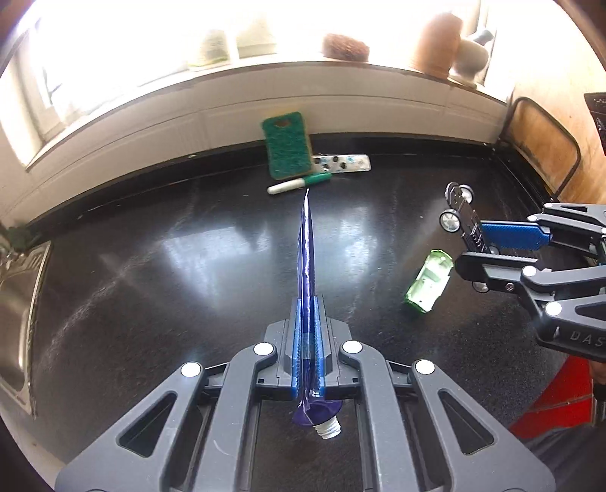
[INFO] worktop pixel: 189,265
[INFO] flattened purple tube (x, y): 307,257
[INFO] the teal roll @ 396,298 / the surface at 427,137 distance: Not in frame
